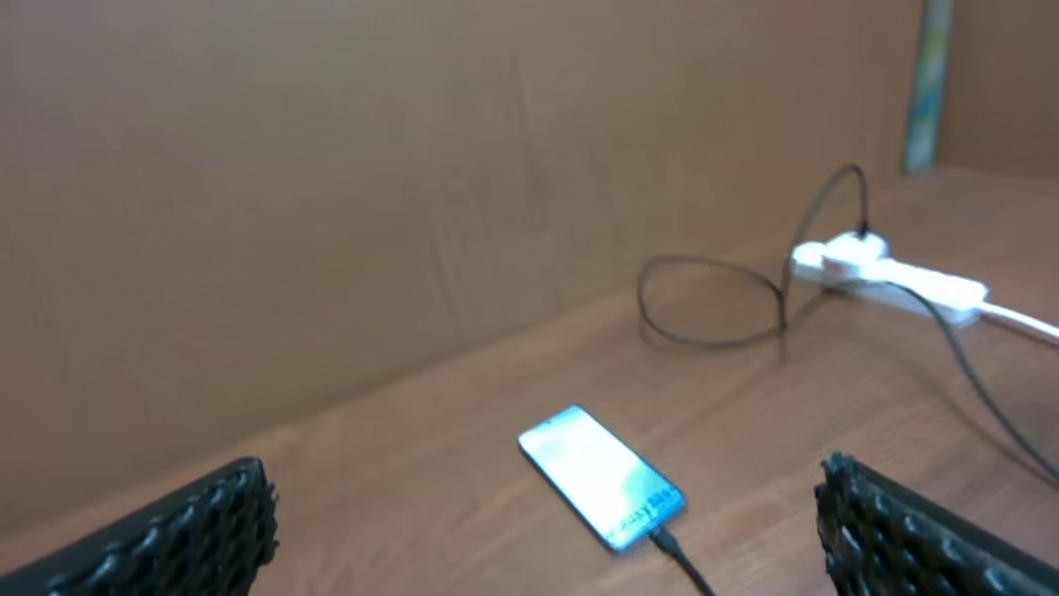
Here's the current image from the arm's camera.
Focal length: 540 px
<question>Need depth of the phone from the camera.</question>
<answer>Around 18.0 inches</answer>
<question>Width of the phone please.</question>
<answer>Around 2.9 inches</answer>
